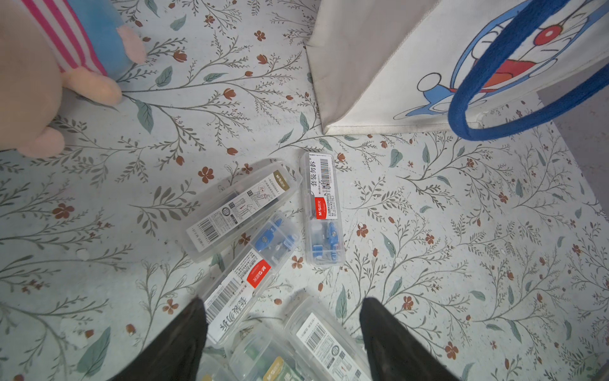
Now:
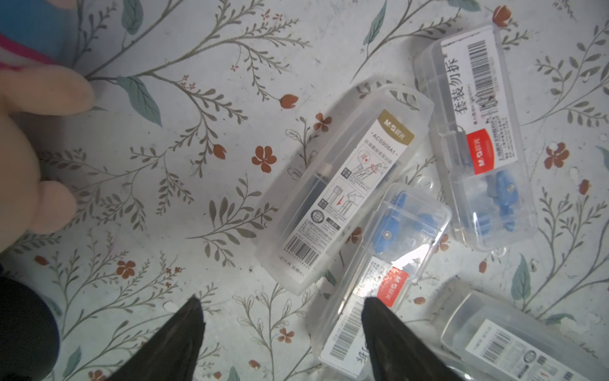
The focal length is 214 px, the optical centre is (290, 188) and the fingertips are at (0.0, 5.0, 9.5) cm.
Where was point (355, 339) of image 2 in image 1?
[224, 308]
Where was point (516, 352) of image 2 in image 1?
[327, 344]
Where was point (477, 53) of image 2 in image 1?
[324, 163]
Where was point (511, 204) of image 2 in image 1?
[335, 243]
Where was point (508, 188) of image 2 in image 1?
[333, 233]
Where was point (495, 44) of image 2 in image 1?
[331, 163]
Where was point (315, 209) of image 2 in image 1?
[226, 207]
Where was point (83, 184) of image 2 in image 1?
[70, 143]
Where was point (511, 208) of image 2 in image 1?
[334, 246]
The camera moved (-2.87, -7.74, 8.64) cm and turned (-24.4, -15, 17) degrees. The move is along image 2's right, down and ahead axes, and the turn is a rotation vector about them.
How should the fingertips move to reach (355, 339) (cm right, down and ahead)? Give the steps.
Match in image 1: (224, 308)
Lens distortion: small
With the camera's turn undone = (224, 308) rotated by (24.4, 15, -17) degrees = (306, 209)
Parallax in y = 209 − 339 = -130 px
Pixels from centre = 209 − 188 = 21 px
Depth = (focal length × move down − pixels from centre × move ahead) / parallax = (214 × (-7.74) − 21 × 8.64) / (-130) = (-1656.36 − 181.44) / (-130) = -1837.8 / (-130) = 14.1 cm
Right of the camera ≈ 4.4 cm
Down from the camera ≈ 9.4 cm
From the fingertips = (right, down, depth) − fingertips = (4.4, 9.4, 14.1) − (0.0, 5.0, 9.5) = (4.4, 4.4, 4.6) cm
Between the fingers? no
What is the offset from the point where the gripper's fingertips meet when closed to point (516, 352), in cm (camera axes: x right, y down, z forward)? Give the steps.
Match in image 1: (327, 344)
Lens distortion: small
With the camera's turn undone = (327, 344) rotated by (24.4, 15, -17) degrees = (406, 218)
Parallax in y = 218 − 352 = -134 px
Pixels from centre = 218 − 188 = 30 px
Depth = (focal length × move down − pixels from centre × move ahead) / parallax = (214 × (-7.74) − 30 × 8.64) / (-134) = (-1656.36 − 259.2) / (-134) = -1915.56 / (-134) = 14.3 cm
Right of the camera ≈ 15.2 cm
Down from the camera ≈ 10.3 cm
From the fingertips = (right, down, depth) − fingertips = (15.2, 10.3, 14.3) − (0.0, 5.0, 9.5) = (15.2, 5.3, 4.8) cm
Between the fingers? no
